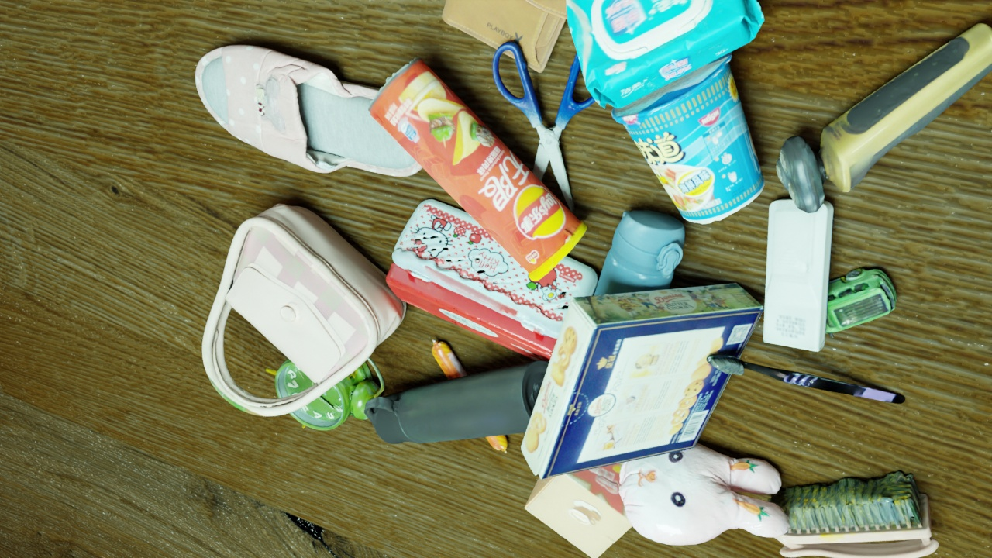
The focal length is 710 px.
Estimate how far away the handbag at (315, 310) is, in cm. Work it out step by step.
Edges: (350, 244), (214, 389)
Real size across the line of sight ≈ 22.1 cm
Apparent size = √((350 - 214)² + (389 - 244)²) = 199 px
Depth = focal length · real size / apparent size = 710 · 22.1 / 199 = 78.8 cm
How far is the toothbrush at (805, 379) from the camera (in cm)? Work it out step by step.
Edges: (707, 359), (901, 403)
Real size across the line of sight ≈ 17.6 cm
Apparent size = √((901 - 707)² + (403 - 359)²) = 199 px
Depth = focal length · real size / apparent size = 710 · 17.6 / 199 = 62.8 cm
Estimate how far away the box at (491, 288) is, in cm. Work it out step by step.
Edges: (410, 216), (591, 295)
Real size across the line of sight ≈ 20.3 cm
Apparent size = √((591 - 410)² + (295 - 216)²) = 197 px
Depth = focal length · real size / apparent size = 710 · 20.3 / 197 = 73.2 cm
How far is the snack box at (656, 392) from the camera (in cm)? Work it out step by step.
Edges: (533, 472), (761, 306)
Real size across the line of sight ≈ 25.5 cm
Apparent size = √((761 - 533)² + (472 - 306)²) = 282 px
Depth = focal length · real size / apparent size = 710 · 25.5 / 282 = 64.2 cm
